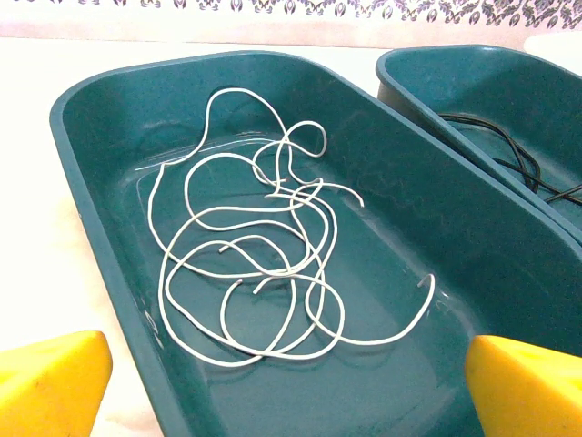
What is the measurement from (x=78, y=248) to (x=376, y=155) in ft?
0.59

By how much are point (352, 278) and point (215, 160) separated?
4.87 inches

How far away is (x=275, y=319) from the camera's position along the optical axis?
175mm

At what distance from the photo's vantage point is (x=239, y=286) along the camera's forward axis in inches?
7.31

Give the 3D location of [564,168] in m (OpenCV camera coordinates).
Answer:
(0.221, -0.042, 0.279)

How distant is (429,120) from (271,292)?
5.07 inches

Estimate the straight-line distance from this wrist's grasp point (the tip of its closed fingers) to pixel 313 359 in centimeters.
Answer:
7.6

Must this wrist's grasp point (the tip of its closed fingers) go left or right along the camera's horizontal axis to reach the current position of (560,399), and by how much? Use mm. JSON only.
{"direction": "right", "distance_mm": 49}

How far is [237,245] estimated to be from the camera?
0.20 meters

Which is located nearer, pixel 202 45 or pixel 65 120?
pixel 65 120

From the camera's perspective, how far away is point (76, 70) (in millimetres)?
334

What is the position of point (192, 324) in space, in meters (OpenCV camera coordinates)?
(-0.044, 0.049, 0.171)

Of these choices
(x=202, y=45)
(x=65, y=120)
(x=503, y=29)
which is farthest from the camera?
(x=503, y=29)

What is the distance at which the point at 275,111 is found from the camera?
0.846 ft

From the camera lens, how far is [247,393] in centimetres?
15.1

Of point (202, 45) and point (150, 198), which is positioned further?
point (202, 45)

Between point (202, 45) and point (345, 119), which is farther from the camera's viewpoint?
point (202, 45)

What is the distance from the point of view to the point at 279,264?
198 mm

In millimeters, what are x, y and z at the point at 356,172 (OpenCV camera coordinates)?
(47, -33, 239)

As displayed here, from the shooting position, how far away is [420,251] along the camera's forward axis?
20.8cm

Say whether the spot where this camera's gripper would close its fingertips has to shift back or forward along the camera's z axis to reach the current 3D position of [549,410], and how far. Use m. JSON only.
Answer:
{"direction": "back", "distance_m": 0.027}

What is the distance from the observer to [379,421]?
0.15 m

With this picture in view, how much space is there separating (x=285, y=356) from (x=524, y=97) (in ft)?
0.97

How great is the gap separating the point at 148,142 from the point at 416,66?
21.1 cm

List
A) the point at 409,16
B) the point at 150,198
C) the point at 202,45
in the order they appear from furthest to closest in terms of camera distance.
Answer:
the point at 409,16
the point at 202,45
the point at 150,198

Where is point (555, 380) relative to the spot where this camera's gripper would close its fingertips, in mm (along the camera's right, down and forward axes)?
(51, -4, -26)

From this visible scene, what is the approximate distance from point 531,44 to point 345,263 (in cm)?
30.0
